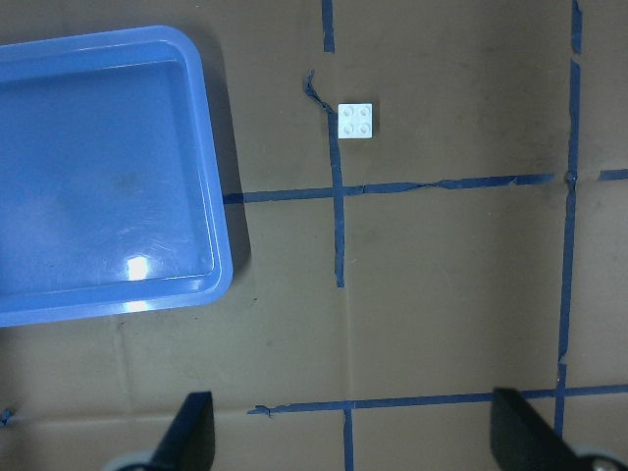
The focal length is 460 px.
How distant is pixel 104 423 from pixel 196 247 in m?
0.236

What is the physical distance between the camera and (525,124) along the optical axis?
45.0 cm

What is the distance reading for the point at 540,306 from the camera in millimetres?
486

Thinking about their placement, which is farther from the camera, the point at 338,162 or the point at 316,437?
the point at 316,437

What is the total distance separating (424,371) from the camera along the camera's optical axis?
1.645 feet

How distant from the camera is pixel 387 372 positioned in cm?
50.2

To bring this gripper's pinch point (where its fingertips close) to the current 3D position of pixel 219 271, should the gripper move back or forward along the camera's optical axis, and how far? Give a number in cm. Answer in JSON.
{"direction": "forward", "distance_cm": 29.3}

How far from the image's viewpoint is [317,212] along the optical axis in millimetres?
469

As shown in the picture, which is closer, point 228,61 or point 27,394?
point 228,61

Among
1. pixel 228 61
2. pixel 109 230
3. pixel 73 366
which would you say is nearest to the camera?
pixel 228 61

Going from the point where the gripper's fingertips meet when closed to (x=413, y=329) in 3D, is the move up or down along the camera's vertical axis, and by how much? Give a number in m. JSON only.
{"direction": "down", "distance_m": 0.043}

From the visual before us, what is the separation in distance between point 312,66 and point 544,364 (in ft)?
1.314

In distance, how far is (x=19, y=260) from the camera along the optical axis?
480mm

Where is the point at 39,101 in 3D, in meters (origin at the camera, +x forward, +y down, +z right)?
(0.448, -0.132, -0.273)

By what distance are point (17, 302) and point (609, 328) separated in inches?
25.00

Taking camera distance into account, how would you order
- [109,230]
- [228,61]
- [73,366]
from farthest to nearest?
[73,366] → [109,230] → [228,61]

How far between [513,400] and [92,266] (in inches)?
17.91

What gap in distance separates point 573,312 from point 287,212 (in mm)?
323

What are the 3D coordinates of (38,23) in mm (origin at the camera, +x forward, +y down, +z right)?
(436, -205, -267)

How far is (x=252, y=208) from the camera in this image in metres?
0.468

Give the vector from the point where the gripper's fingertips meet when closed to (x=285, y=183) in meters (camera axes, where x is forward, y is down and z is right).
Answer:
(0.303, -0.110, -0.043)

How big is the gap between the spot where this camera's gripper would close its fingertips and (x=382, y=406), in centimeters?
38.0

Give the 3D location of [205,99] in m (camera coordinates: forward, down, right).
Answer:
(0.418, -0.125, -0.101)

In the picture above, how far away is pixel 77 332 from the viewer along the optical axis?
19.54 inches

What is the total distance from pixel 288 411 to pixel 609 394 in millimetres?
358

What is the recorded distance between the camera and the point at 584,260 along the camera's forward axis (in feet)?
1.561

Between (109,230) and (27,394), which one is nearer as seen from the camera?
(109,230)
